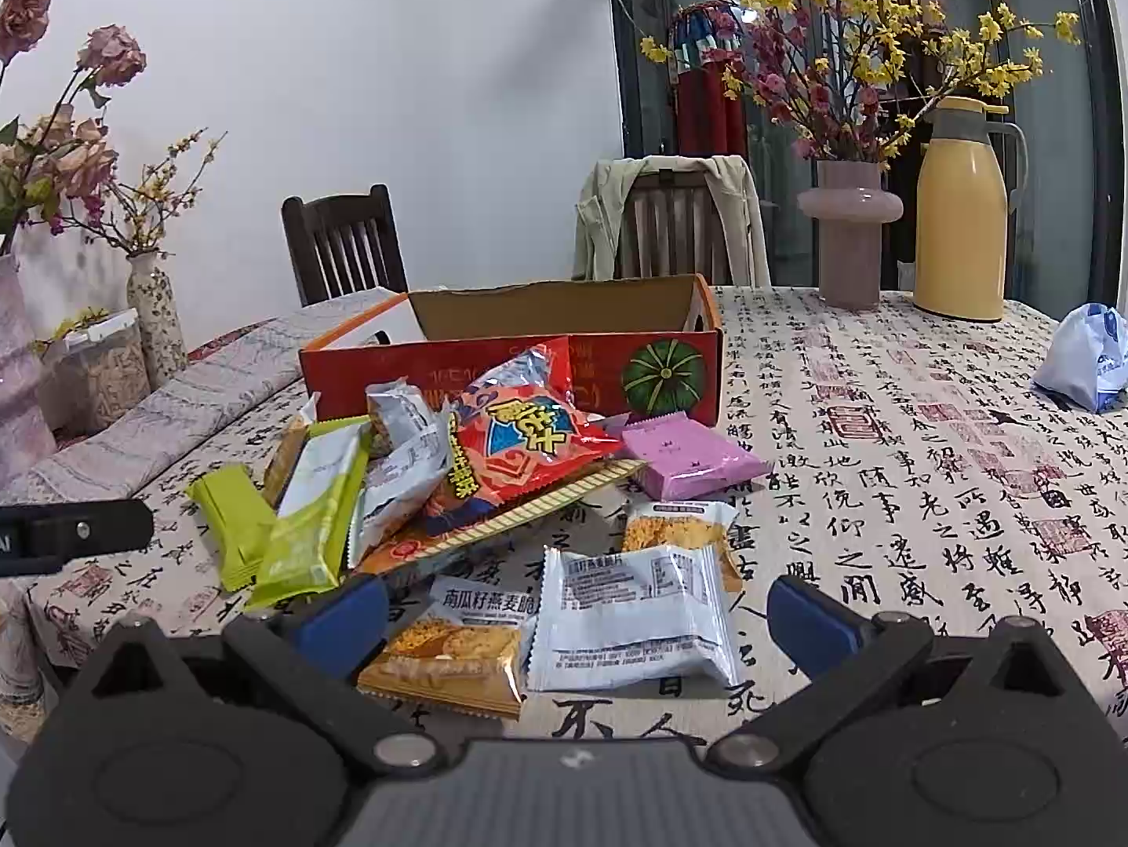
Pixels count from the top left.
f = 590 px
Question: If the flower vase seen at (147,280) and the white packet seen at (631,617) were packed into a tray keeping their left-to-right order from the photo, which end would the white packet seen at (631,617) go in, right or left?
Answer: Right

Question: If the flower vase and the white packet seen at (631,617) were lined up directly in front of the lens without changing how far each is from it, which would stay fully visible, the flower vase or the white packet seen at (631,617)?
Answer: The white packet

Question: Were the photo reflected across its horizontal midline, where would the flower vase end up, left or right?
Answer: Left

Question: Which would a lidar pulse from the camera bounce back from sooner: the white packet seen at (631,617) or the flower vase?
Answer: The white packet

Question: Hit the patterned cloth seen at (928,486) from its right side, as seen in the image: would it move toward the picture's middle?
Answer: Yes

